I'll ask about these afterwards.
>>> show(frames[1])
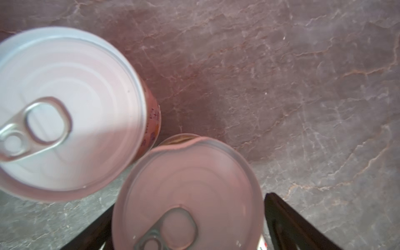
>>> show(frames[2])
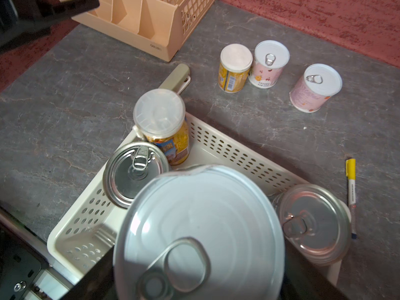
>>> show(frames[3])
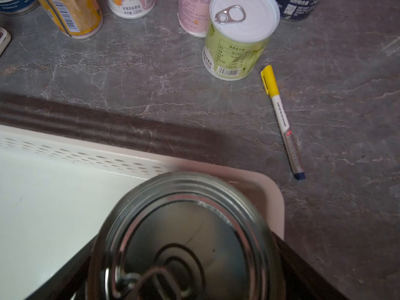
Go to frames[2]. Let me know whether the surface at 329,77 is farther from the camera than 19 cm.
yes
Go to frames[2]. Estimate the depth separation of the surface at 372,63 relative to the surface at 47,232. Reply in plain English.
About 13.7 cm.
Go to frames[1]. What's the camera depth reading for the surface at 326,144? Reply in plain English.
15.3 cm or so.
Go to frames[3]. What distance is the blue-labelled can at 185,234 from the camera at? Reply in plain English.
It's roughly 8.0 cm from the lens.
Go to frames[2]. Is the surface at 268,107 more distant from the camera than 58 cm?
no
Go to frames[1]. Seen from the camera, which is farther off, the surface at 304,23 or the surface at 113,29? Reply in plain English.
It would be the surface at 304,23.
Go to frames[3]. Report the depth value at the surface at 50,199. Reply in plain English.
It's roughly 17.1 cm from the lens.
